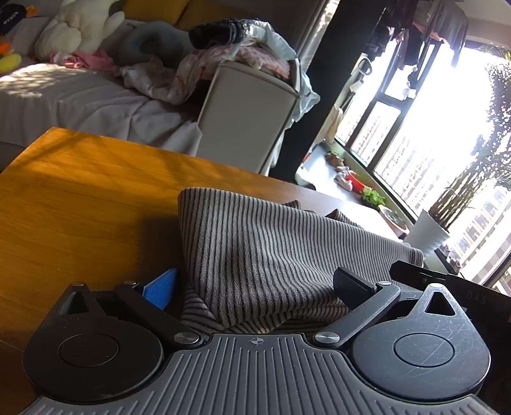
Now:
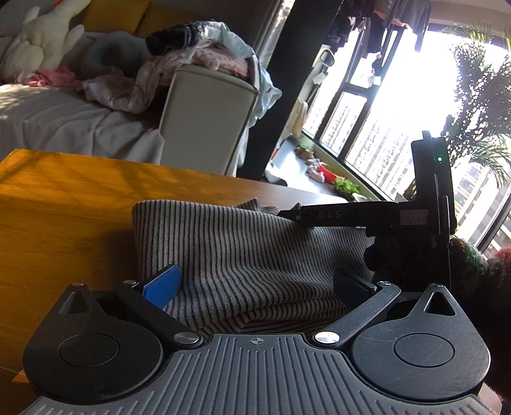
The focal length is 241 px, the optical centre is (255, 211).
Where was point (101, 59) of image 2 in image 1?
[140, 47]
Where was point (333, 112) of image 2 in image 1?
[366, 121]
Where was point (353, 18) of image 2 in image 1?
[392, 29]
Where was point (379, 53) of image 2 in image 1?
[415, 66]
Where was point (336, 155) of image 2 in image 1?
[365, 164]
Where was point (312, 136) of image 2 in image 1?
[343, 144]
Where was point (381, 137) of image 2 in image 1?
[411, 151]
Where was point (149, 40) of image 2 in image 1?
[193, 32]
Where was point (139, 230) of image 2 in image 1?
[190, 223]
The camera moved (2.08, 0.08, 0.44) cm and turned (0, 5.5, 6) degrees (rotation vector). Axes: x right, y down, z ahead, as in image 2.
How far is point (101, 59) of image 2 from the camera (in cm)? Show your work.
Match in image 1: (140, 47)
Lens distortion: too large to triangulate
Estimated depth ≈ 76.4 cm
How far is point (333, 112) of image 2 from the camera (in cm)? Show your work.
Match in image 1: (366, 121)
Lens distortion: too large to triangulate
Estimated depth ≈ 304.5 cm
